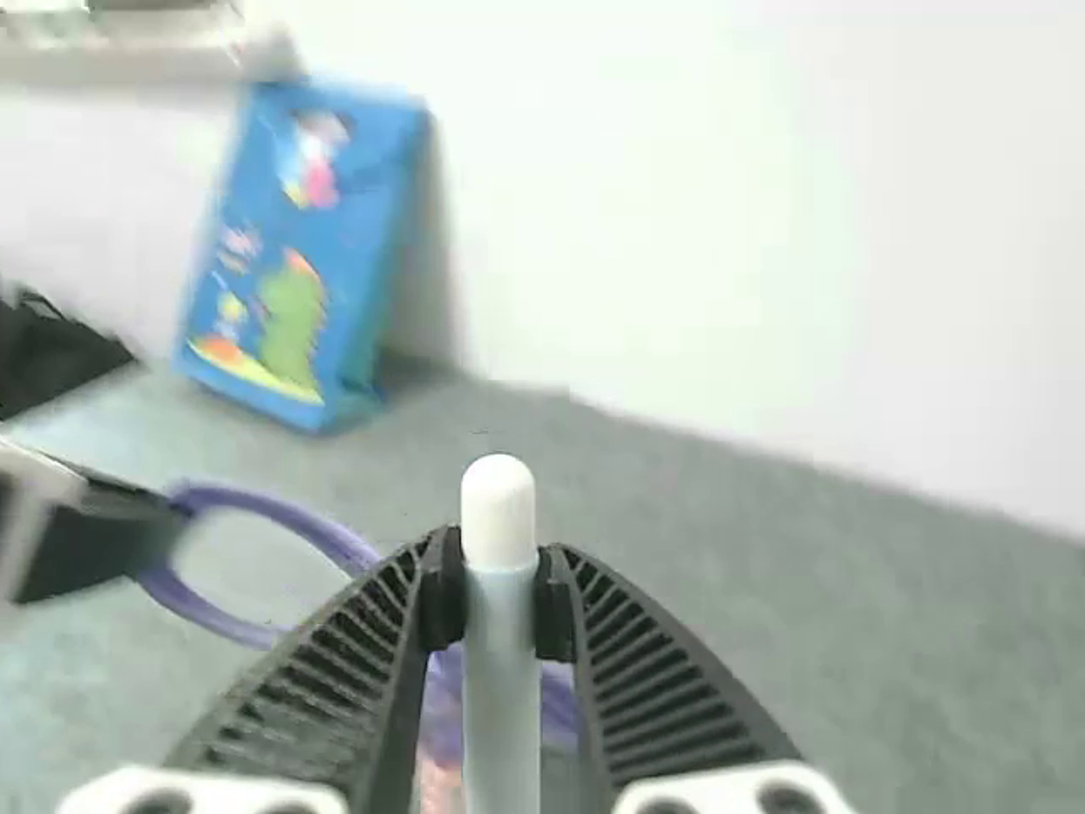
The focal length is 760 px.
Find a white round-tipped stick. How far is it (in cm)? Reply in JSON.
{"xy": [502, 733], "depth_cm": 13.3}
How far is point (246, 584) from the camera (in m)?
0.443
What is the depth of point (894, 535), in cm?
45.6
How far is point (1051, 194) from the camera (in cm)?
39.5
